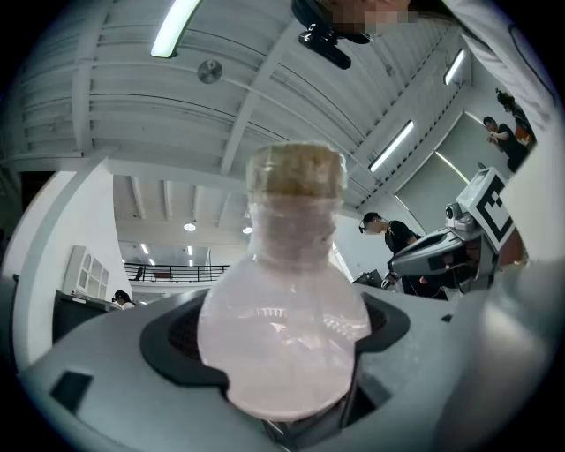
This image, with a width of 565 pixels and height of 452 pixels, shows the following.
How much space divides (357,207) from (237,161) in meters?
3.65

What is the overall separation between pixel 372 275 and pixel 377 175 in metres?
2.46

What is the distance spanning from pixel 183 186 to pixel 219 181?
4.62 metres

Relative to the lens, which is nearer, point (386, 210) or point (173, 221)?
point (386, 210)

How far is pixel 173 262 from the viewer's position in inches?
227.70

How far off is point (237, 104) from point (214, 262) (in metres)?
7.00

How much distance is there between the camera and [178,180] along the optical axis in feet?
4.19

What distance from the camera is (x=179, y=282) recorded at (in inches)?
179.76

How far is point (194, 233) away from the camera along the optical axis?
20.392ft

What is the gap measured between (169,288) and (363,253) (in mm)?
7301

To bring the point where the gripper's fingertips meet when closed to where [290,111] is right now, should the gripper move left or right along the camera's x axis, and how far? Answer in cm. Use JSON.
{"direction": "right", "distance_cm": 7.9}

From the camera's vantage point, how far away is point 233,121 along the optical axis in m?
1.19

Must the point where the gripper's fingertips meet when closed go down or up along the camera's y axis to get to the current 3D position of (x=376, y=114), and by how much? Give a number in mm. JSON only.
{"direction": "up", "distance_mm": 1773}

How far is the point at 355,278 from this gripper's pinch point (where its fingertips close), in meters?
4.66

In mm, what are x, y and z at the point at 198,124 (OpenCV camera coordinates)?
(-893, -1066, 1075)

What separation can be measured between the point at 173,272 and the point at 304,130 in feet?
22.81

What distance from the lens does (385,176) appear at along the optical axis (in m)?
2.91

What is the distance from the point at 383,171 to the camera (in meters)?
2.75

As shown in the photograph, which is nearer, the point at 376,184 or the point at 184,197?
the point at 376,184

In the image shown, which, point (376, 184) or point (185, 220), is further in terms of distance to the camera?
point (185, 220)

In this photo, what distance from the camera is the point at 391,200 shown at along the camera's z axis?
120.40 inches

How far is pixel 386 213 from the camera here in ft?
10.41

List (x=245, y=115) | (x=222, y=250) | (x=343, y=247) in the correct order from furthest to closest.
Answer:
(x=222, y=250) > (x=343, y=247) > (x=245, y=115)

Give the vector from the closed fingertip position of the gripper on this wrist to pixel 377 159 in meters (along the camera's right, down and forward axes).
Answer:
(1.605, -1.162, 1.749)

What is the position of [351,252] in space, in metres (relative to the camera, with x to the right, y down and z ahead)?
(2.232, 0.923, 3.976)

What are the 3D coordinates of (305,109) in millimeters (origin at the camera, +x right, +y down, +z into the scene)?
(281, -1382, 1305)

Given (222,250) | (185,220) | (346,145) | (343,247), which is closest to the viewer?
(346,145)
